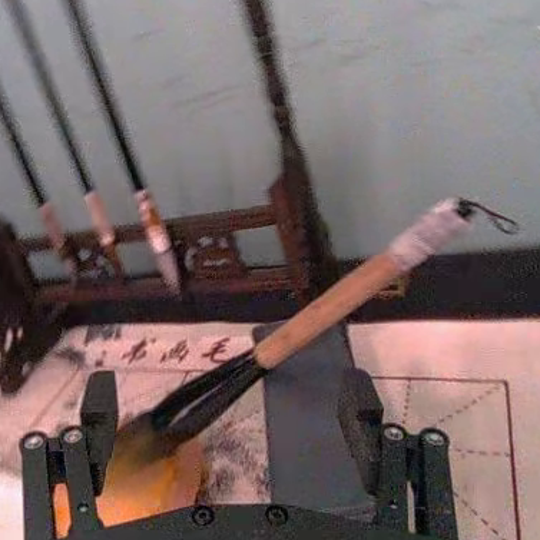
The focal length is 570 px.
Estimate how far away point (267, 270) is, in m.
0.375
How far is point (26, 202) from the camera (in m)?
0.594
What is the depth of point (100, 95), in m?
0.341
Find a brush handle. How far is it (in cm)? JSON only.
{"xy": [443, 222], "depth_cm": 22.3}
